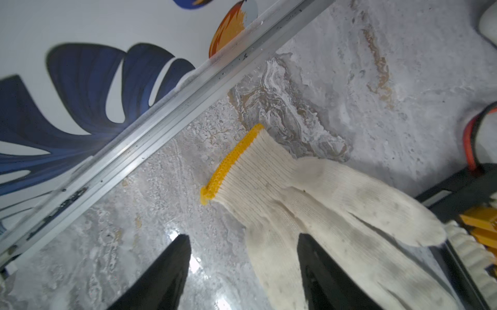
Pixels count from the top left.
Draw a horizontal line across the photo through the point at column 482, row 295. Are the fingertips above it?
Yes.
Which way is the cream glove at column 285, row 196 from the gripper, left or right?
Pretty sure it's right.
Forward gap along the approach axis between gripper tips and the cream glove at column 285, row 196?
That'd be 52 millimetres.
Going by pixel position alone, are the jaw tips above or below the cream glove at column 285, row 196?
The jaw tips appear below the cream glove at column 285, row 196 in the camera image.
